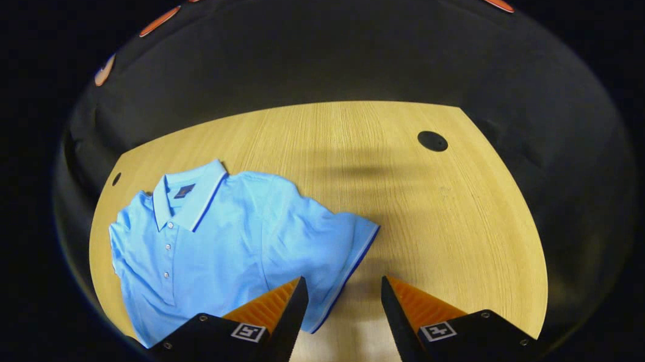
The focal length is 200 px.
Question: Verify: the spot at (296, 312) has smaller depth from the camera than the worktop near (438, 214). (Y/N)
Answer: Y

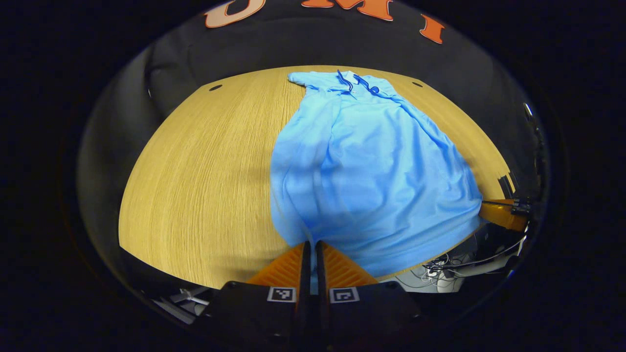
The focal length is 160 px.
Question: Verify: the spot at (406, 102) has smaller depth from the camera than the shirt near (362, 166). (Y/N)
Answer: N

